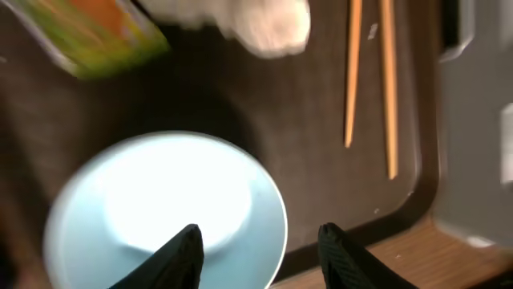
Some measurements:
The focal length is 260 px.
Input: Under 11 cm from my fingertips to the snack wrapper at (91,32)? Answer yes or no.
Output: no
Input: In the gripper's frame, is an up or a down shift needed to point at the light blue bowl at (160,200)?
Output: down
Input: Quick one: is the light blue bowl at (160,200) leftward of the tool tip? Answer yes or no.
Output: yes
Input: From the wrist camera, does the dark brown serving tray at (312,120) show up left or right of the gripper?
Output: right
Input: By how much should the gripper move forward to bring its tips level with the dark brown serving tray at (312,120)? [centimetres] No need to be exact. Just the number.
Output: 11
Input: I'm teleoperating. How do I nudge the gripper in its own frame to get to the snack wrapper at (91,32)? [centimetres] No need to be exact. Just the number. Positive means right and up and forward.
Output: [-9, 7, 9]
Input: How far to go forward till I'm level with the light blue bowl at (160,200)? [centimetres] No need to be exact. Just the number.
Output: 7
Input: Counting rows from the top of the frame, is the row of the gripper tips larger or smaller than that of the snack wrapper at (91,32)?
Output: larger
